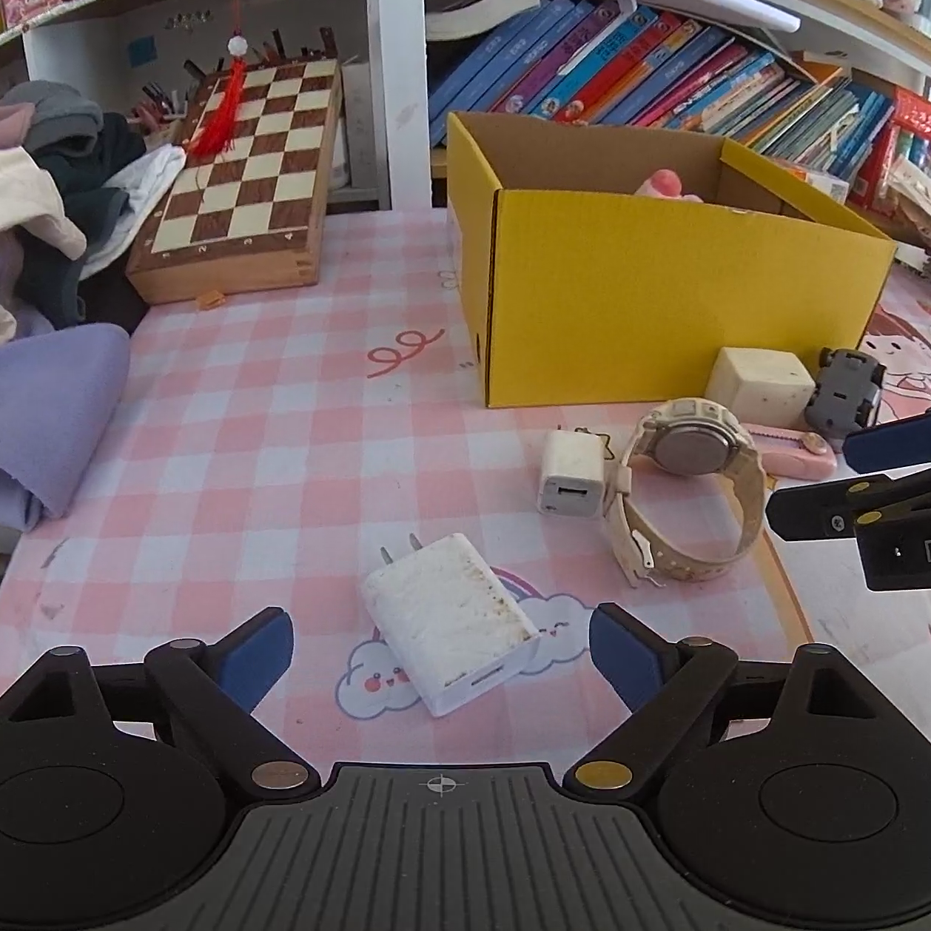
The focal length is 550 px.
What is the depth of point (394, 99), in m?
0.413
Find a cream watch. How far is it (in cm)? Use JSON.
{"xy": [691, 488], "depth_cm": 24.9}
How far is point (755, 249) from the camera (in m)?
0.219
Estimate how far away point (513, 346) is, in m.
0.259
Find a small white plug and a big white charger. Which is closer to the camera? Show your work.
Small white plug: at (573, 473), depth ≈ 22.2 cm
Big white charger: at (451, 624), depth ≈ 17.6 cm
Comparison: 17.6 < 22.2
Closer to the camera: big white charger
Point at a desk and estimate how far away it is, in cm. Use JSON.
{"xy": [266, 414], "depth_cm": 28.8}
